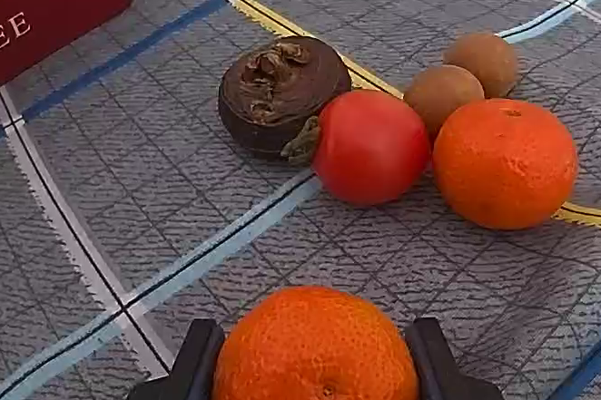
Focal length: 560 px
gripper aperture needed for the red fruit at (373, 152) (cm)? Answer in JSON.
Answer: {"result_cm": 2.9}
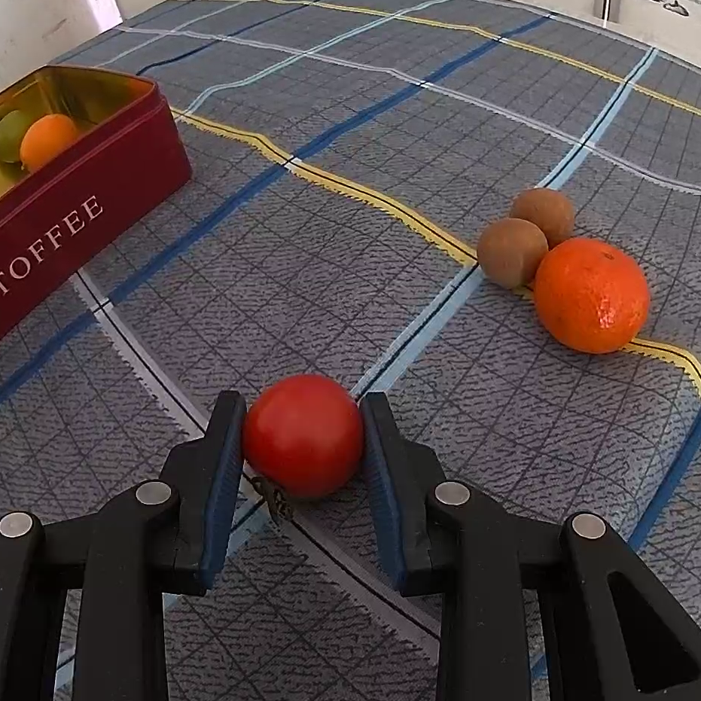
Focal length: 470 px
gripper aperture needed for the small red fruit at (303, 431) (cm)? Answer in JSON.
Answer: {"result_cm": 2.9}
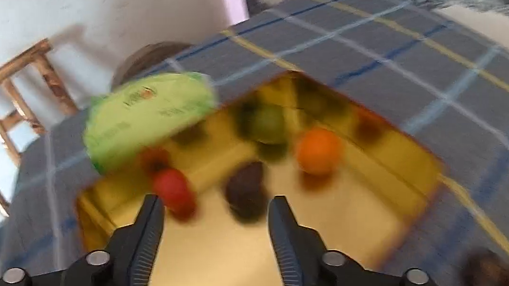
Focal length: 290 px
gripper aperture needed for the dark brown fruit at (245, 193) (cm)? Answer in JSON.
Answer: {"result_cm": 3.1}
